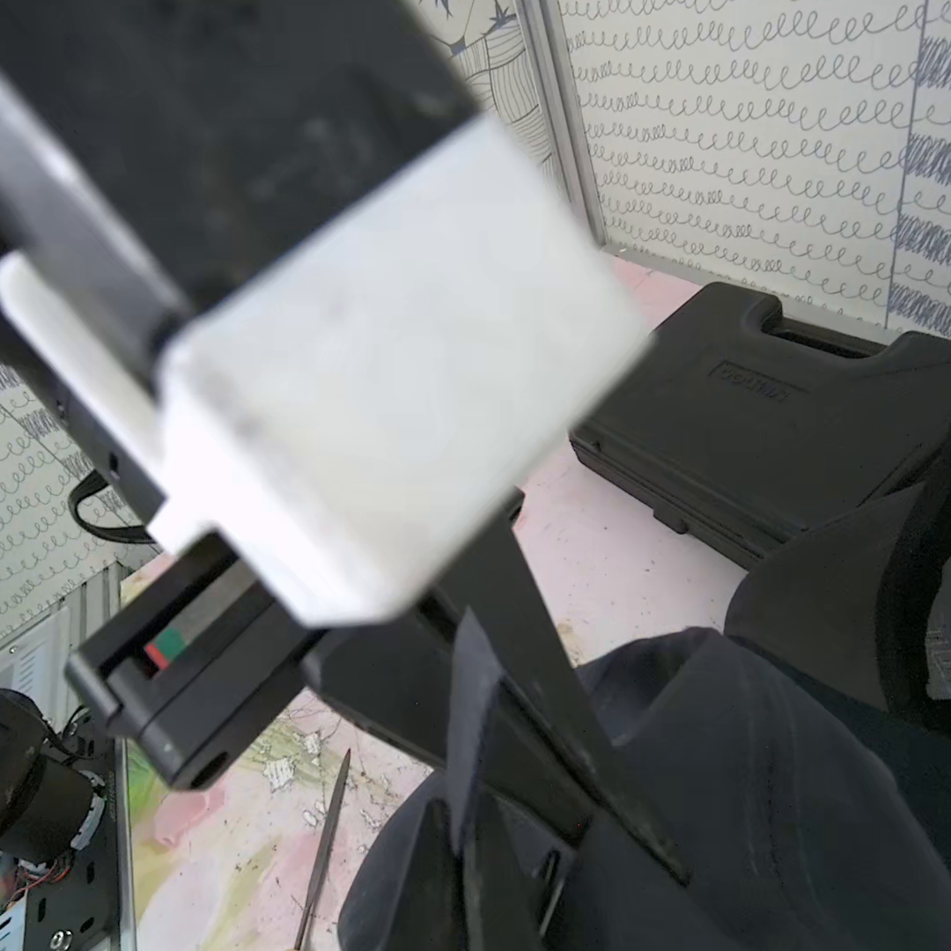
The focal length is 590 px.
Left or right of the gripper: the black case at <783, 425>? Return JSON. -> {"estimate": "right"}
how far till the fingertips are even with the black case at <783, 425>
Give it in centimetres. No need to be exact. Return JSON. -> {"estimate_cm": 31}
